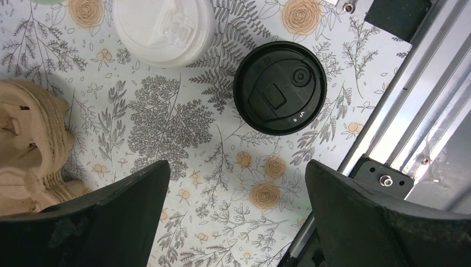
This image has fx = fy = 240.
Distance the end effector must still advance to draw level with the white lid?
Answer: Approximately 12.8 centimetres
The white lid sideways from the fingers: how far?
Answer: Left 6.5 centimetres
